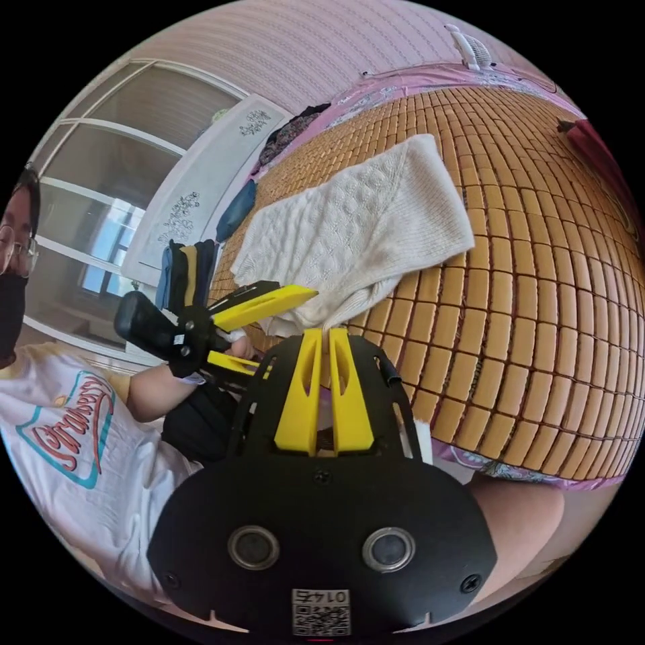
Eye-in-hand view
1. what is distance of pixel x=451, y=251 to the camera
approximately 156 millimeters
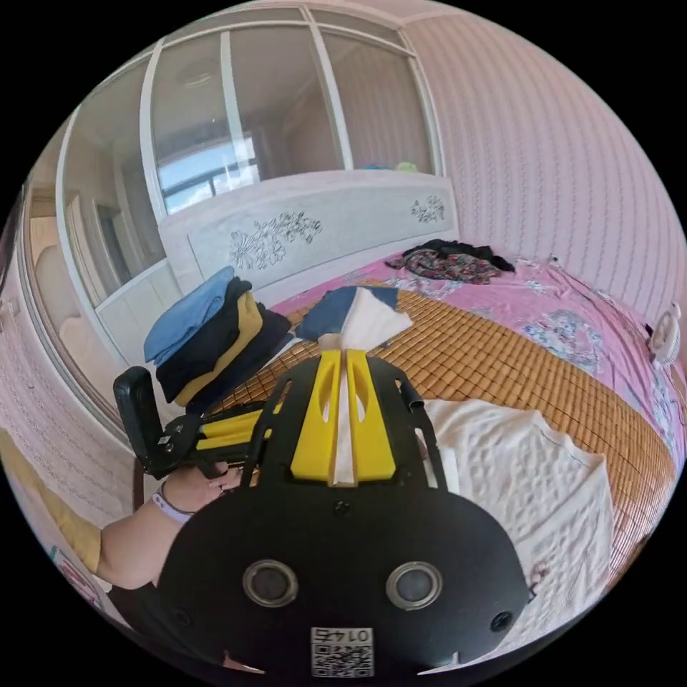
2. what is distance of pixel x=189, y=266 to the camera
approximately 662 millimeters
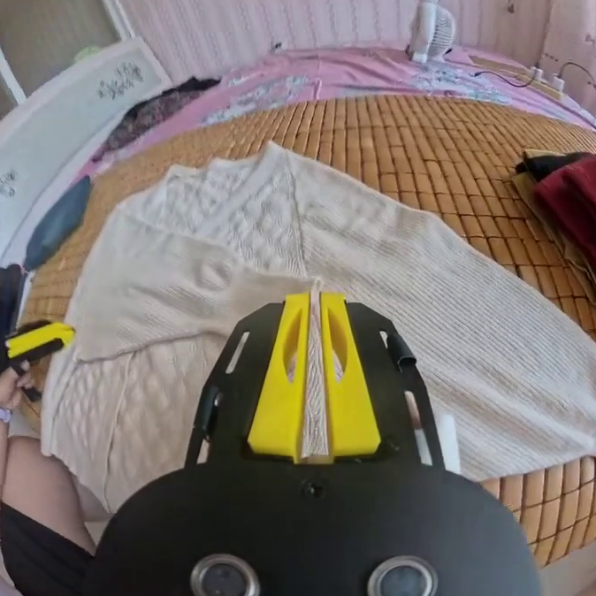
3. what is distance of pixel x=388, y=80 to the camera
approximately 540 millimeters
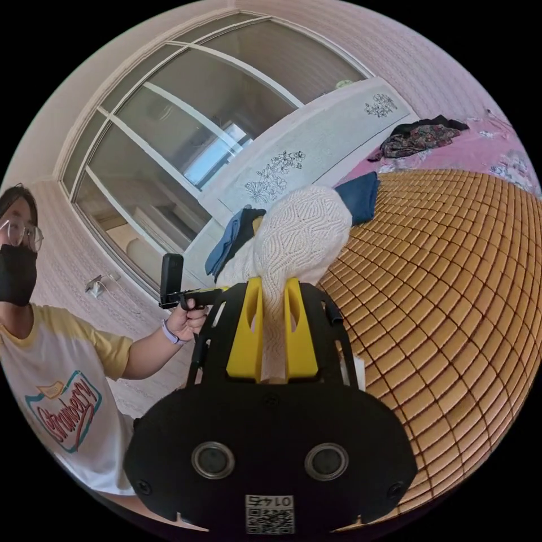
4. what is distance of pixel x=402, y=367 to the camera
approximately 150 millimeters
